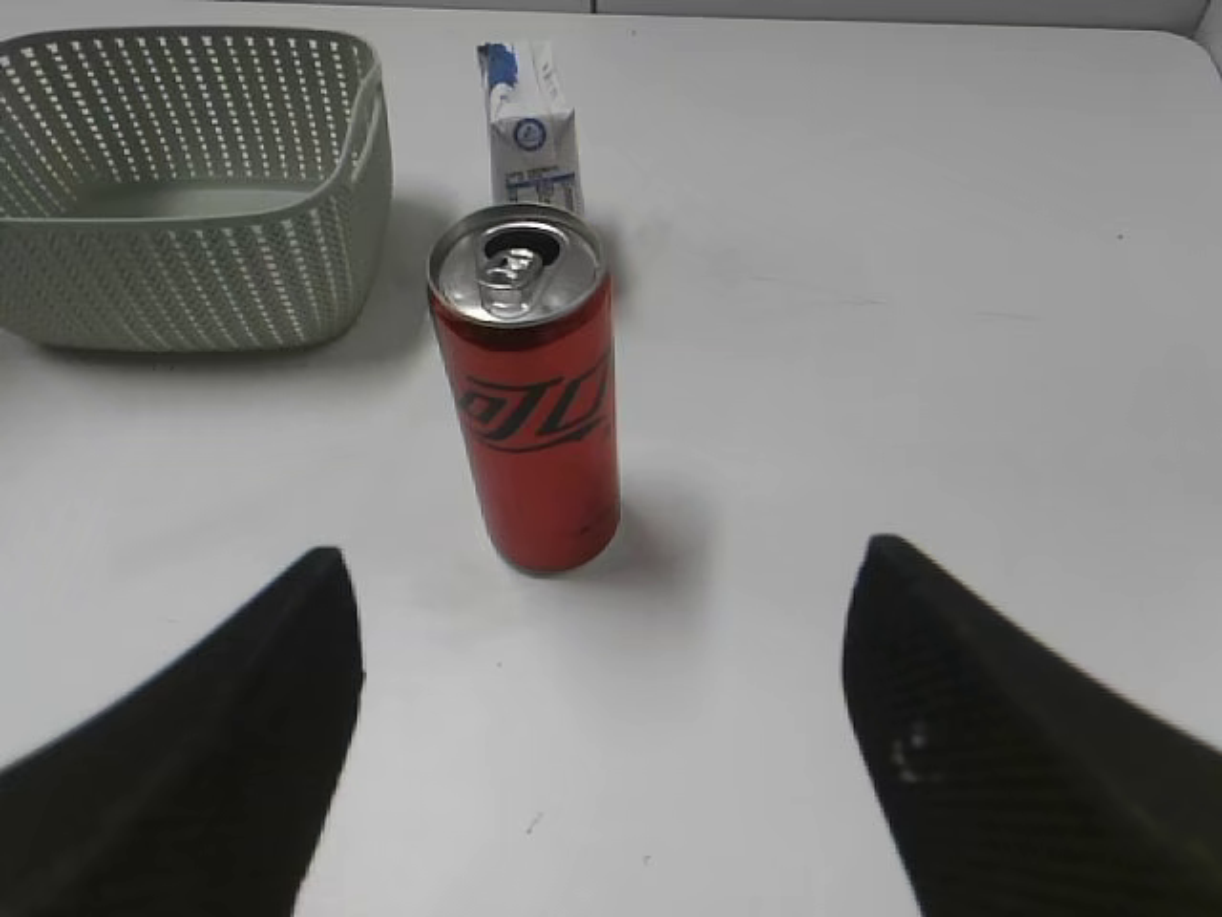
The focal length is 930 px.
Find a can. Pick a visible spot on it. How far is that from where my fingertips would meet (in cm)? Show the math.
Where the fingertips would meet: pixel (606, 620), depth ~ 12.1 cm
Can: pixel (520, 281), depth ~ 26.5 cm
Forward = object depth - fingertip depth = 26.5 - 12.1 = 14.4 cm
Right of the fingertips ~ -2.6 cm
Down from the fingertips ~ -6.6 cm
Straight-line distance = sqrt(forward**2 + right**2 + down**2) = sqrt(14.4**2 + (-2.6)**2 + (-6.6)**2) = 16.1 cm
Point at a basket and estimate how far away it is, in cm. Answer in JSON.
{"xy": [197, 172], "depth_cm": 54.2}
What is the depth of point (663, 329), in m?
0.457
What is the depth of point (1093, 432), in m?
0.405
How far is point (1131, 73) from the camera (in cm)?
60.2
